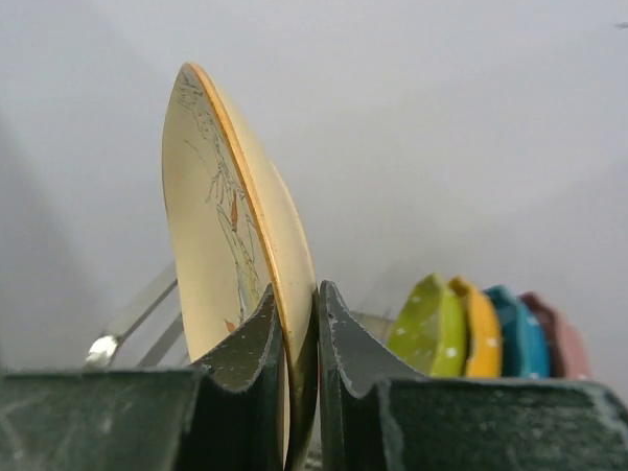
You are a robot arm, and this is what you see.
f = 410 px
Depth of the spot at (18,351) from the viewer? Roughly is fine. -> 76 centimeters.
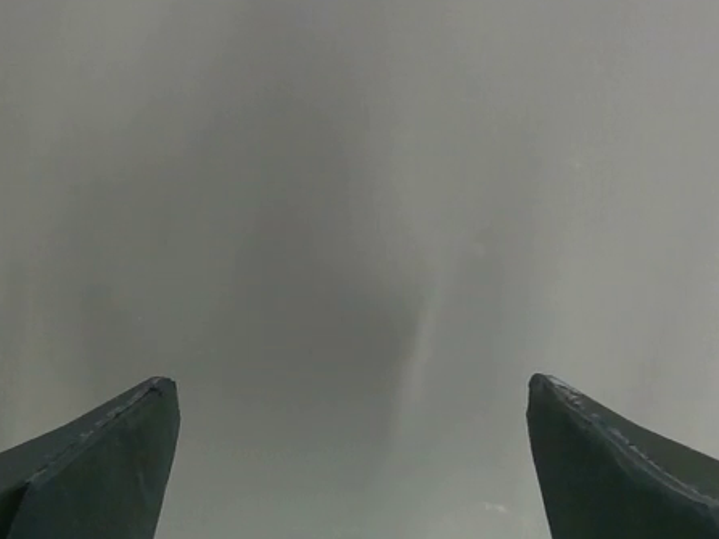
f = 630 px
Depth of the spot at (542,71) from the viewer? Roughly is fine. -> 19 centimeters.
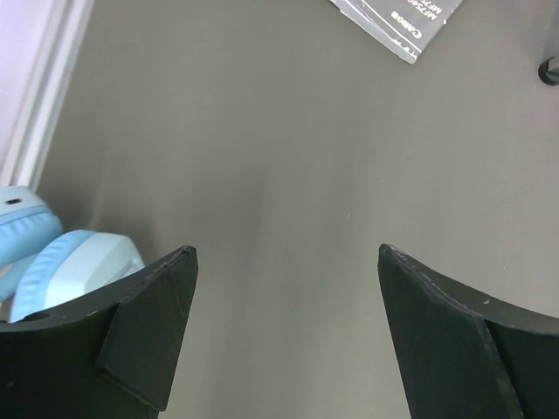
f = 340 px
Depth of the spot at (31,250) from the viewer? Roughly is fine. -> 20 centimeters.
